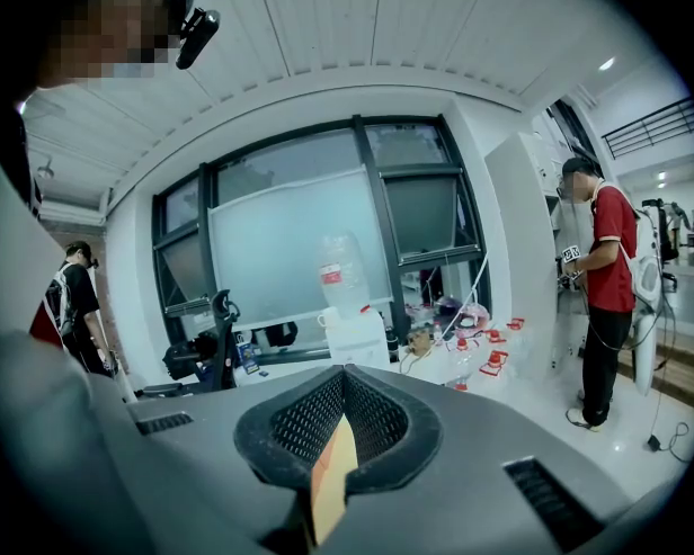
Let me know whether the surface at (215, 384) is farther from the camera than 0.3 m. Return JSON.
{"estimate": true}
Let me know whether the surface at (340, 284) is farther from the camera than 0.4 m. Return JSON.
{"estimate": true}
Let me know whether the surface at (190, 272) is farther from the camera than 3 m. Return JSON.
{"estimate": false}
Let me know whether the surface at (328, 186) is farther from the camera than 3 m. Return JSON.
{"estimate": false}
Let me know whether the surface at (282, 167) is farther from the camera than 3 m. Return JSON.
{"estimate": false}
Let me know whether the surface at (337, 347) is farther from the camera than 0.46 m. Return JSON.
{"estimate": true}
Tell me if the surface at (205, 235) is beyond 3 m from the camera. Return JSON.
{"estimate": false}
